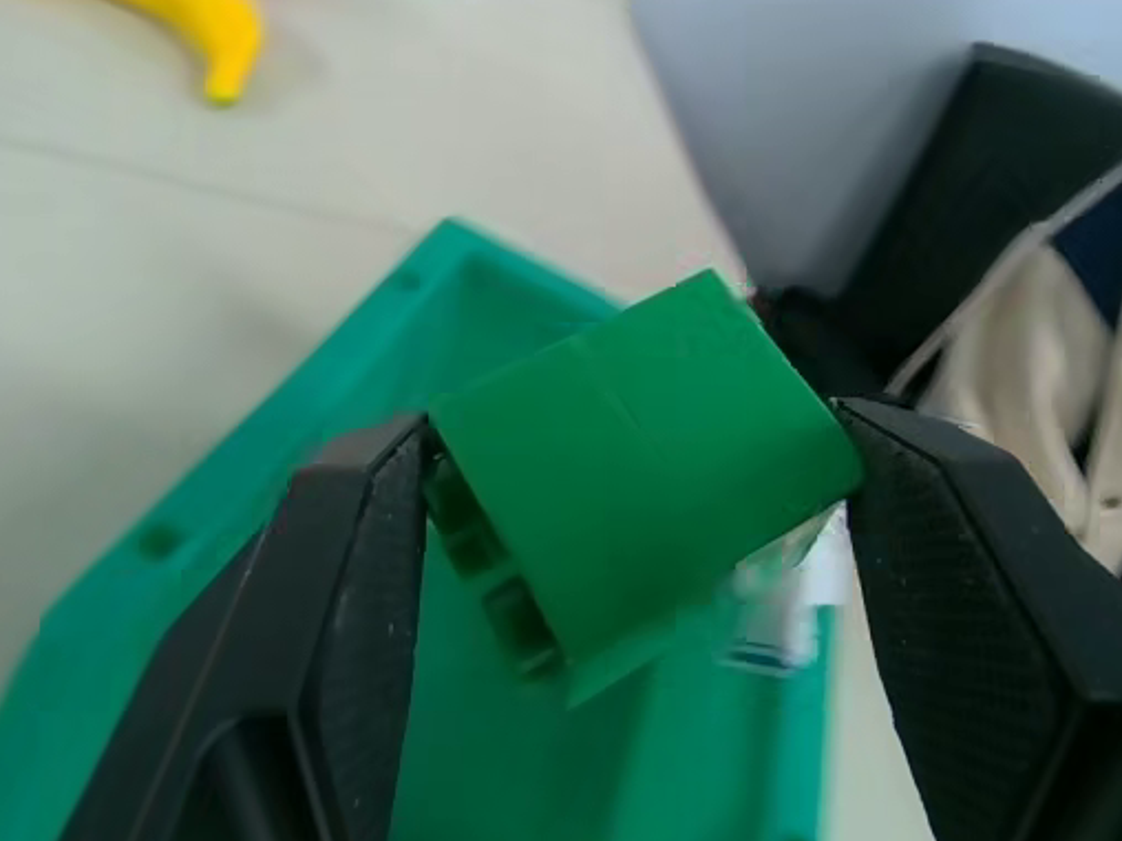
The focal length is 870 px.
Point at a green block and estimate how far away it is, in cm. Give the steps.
Pixel: (628, 455)
Edges: (514, 549), (816, 397)
Span in the image = √((816 - 514)² + (549 - 397)²) = 338 px
Real span ≈ 4.0 cm
Depth = focal length × real span / span in the image = 870 × 4.0 / 338 = 10.3 cm
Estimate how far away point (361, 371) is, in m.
0.17
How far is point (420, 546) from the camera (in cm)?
9.6
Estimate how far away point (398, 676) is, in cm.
8.1
